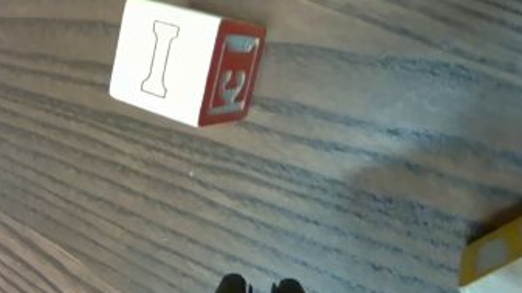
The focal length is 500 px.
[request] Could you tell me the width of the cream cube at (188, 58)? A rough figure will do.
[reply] I'd estimate 4 centimeters.
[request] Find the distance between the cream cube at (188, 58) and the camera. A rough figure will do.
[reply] I'd estimate 13 centimeters.
